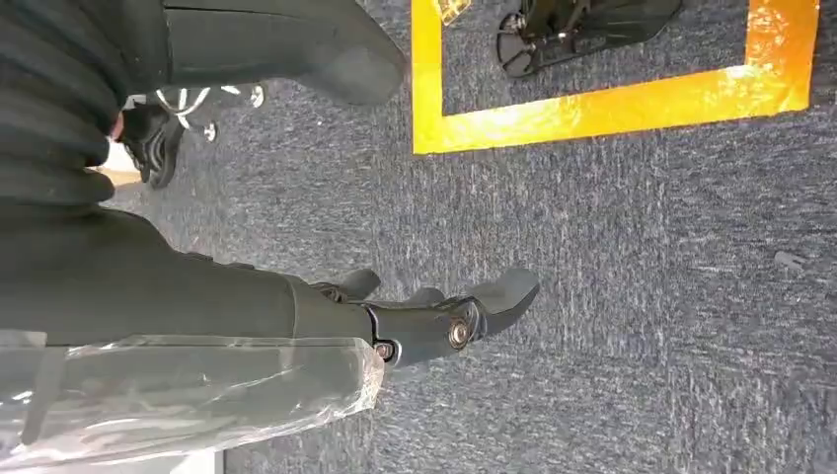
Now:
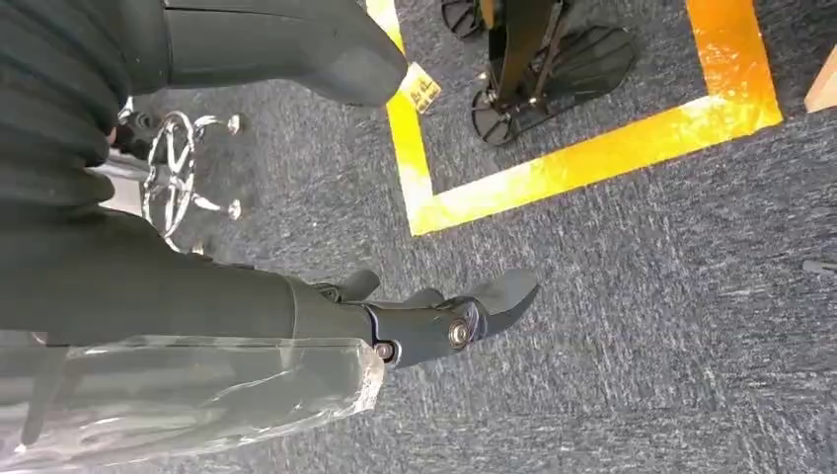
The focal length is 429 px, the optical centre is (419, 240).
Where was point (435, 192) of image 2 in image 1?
[444, 113]
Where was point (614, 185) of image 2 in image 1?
[622, 141]
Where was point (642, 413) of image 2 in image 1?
[590, 357]
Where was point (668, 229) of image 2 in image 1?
[662, 196]
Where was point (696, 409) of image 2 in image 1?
[639, 363]
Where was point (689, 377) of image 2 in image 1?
[641, 335]
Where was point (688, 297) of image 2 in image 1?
[661, 264]
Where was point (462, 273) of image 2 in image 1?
[455, 199]
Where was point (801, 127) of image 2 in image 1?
[824, 118]
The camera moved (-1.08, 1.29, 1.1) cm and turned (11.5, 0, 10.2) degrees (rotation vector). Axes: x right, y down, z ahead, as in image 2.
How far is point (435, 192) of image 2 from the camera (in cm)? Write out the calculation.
In image 1: (444, 113)
Lens distortion: small
With the camera's turn undone = (444, 113) rotated by (-11.5, 0, -10.2) degrees = (429, 200)
Shift in y = 200 - 192 = 8 px, too small to triangulate
Depth ~ 76.6 cm
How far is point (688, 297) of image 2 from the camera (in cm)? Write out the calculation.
In image 1: (661, 264)
Lens distortion: small
With the camera's turn undone = (661, 264) rotated by (-11.5, 0, -10.2) degrees = (674, 307)
Shift in x = 674 - 688 = -14 px
Pixels from centre = 674 - 419 = 255 px
Depth = (focal length * move right - pixels from centre * move ahead) / shift = (429 * (-1.08) - 255 * 1.1) / (-14) = (-463.32 - 280.5) / (-14) = -743.82 / (-14) = 53.1 cm
